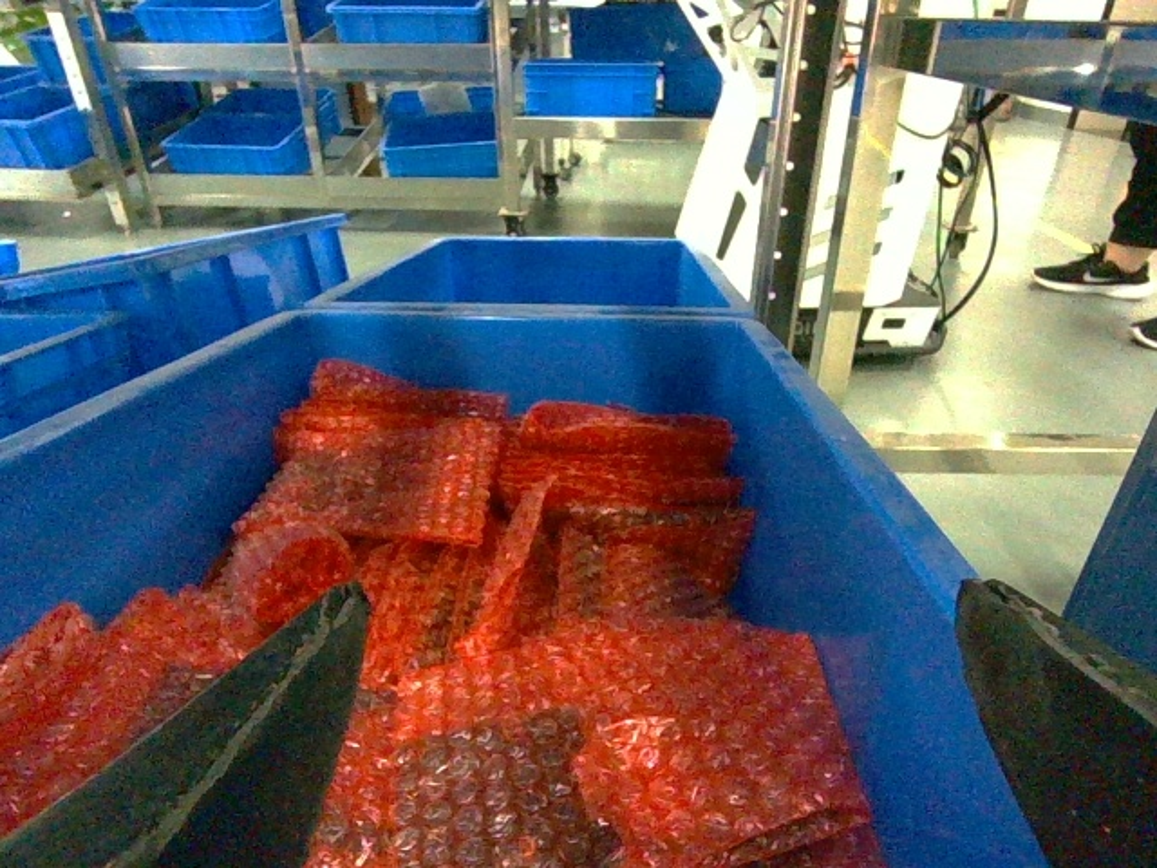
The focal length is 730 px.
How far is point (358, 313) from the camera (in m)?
0.538
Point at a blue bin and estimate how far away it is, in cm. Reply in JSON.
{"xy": [499, 275], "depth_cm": 100.2}
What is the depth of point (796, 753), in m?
0.241
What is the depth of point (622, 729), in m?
0.249
